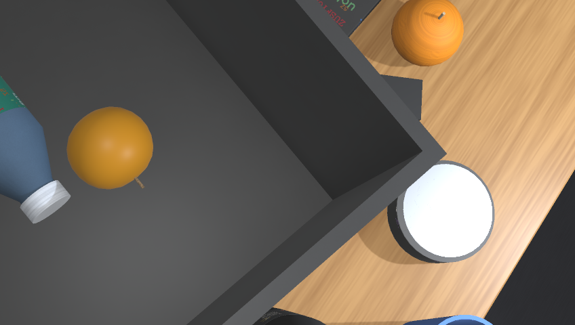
Does the gap between the lens and point <239, 114> exceed 9 inches? Answer yes or no.

Yes.

How far away from the viewer does the can located at <443, 214> sit?

About 21.3 inches.

Depth to point <49, 122>, please.

About 21.1 inches.

I need to know which is nearer the camera, point <562, 251> or point <363, 189>.

Point <363, 189>.

How distant is the can located at <443, 214> from point <363, 189>?

About 6.0 inches.

Say the depth of point <498, 110>.

About 23.7 inches.

Point <508, 168> is how far from the camera?

About 23.4 inches.

